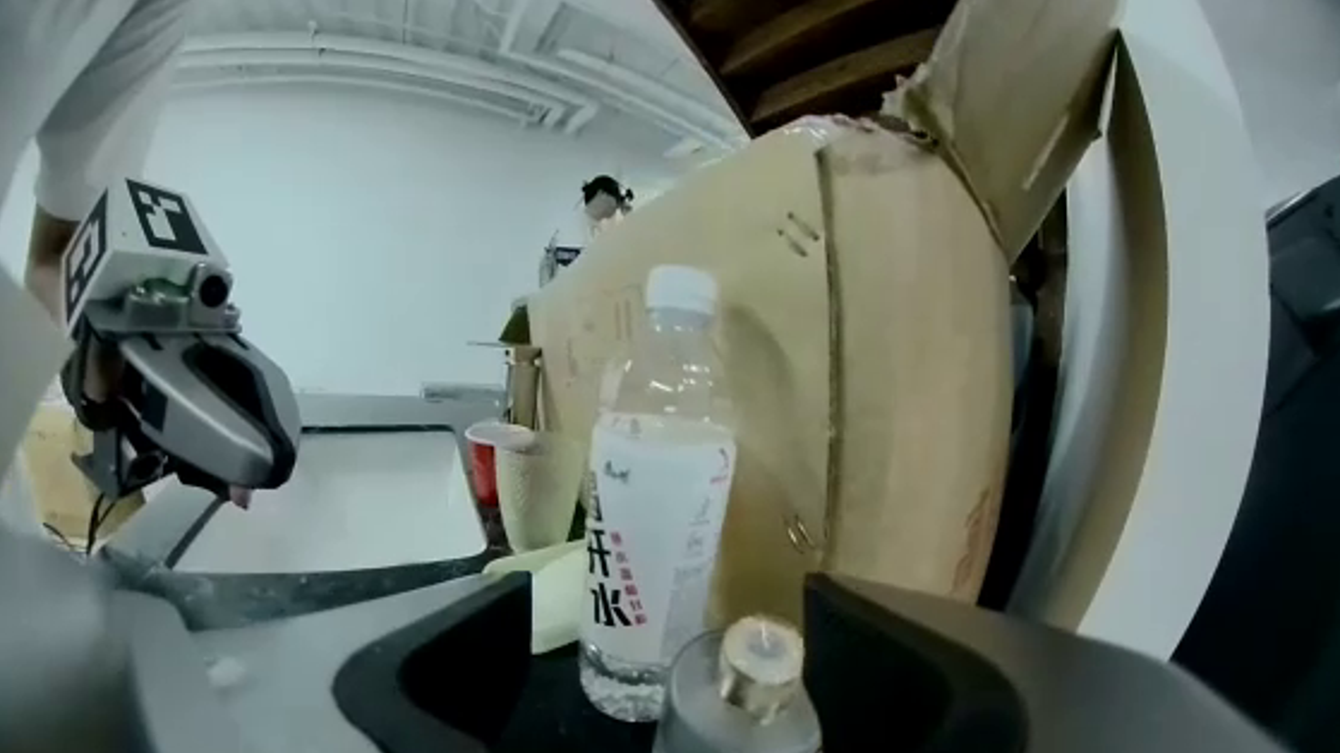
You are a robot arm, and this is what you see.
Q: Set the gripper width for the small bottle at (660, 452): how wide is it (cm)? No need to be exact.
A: 6 centimeters.
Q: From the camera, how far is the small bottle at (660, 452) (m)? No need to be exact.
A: 0.13 meters.
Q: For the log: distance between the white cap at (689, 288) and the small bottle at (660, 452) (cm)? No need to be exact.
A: 6 centimeters.
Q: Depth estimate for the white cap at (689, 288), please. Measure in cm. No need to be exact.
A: 14 centimeters.
